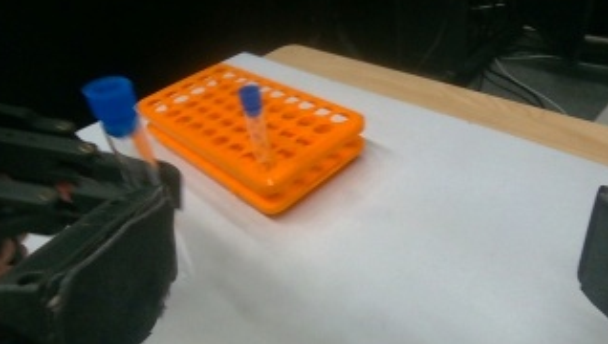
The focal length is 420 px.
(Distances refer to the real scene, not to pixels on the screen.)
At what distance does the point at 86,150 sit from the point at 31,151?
0.072 ft

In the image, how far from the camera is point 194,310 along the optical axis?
0.992ft

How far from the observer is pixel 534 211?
318mm

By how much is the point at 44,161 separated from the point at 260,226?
187 mm

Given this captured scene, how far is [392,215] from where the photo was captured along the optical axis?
13.48 inches

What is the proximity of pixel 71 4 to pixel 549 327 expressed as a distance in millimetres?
1083

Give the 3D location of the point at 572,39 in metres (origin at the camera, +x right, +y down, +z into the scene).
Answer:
(0.984, -0.488, 1.451)

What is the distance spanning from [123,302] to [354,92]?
0.470 meters

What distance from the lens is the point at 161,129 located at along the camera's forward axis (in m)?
0.442

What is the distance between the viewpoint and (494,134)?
0.404 meters

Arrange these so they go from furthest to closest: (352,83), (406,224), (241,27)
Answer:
1. (241,27)
2. (352,83)
3. (406,224)

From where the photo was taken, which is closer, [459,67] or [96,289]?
[96,289]

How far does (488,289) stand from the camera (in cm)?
27.1

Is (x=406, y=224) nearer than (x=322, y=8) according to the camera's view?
Yes

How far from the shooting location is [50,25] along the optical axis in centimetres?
93.2

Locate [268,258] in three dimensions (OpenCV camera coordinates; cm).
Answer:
(-2.7, 6.8, 32.8)

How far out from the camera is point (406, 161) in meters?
0.393
